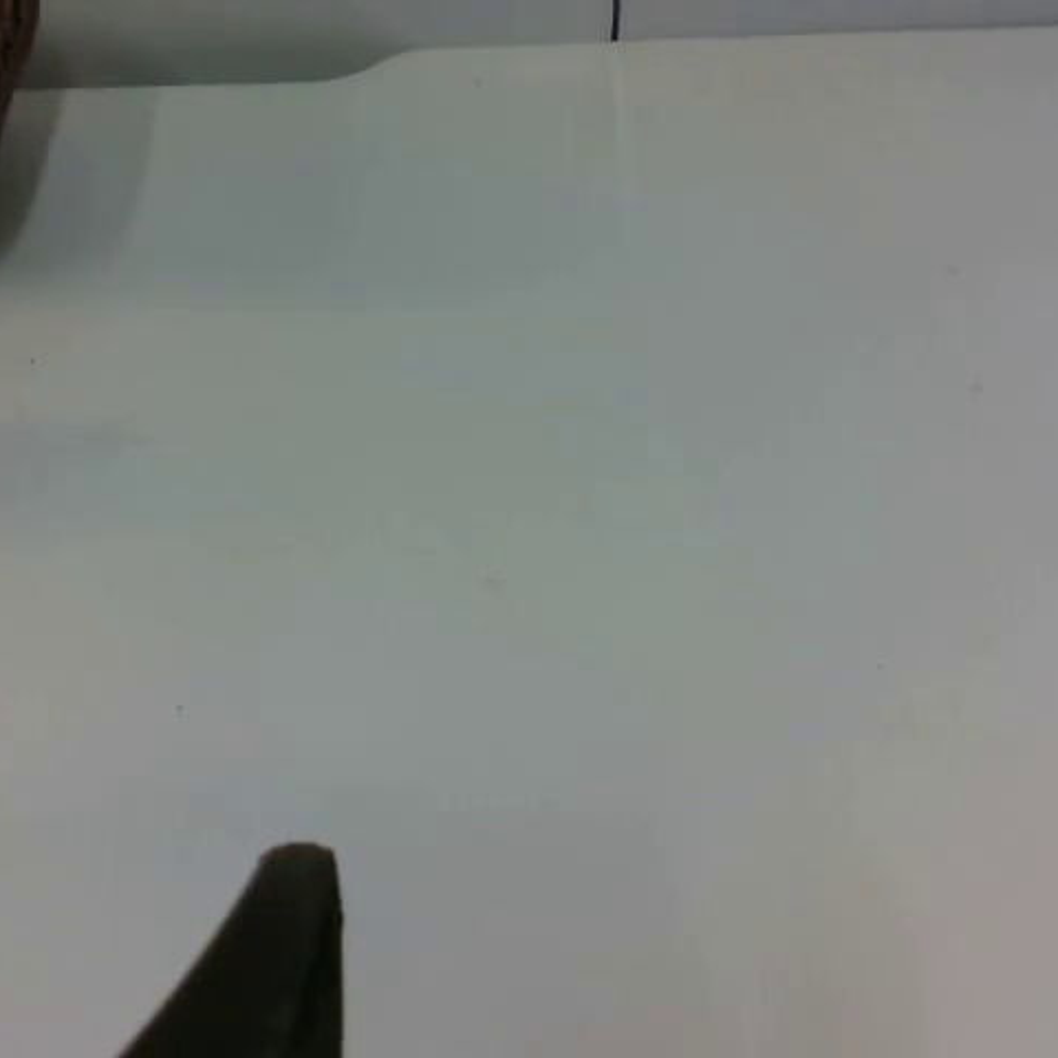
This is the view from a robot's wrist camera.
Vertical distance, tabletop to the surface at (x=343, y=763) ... 0 millimeters
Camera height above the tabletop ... 387 millimeters
